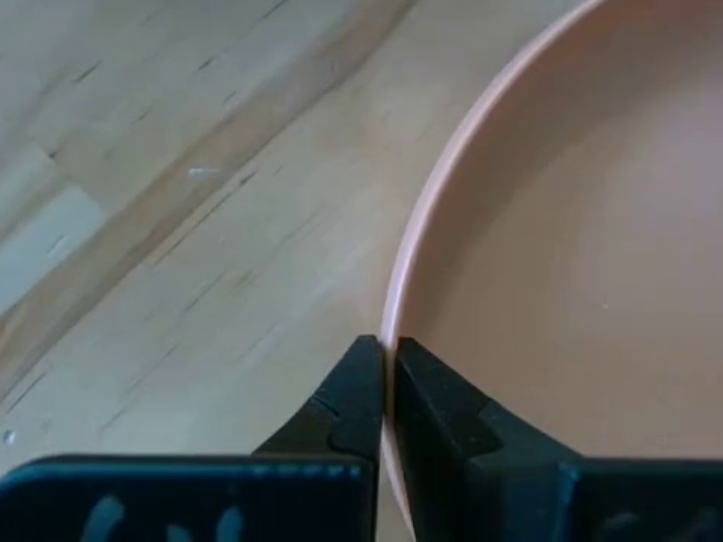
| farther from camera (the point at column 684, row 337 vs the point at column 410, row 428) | the point at column 684, row 337 |
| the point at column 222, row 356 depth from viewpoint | 110 mm |
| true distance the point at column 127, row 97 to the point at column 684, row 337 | 156 mm |
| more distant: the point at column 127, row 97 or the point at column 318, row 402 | the point at column 127, row 97 |
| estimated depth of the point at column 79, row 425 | 101 mm |
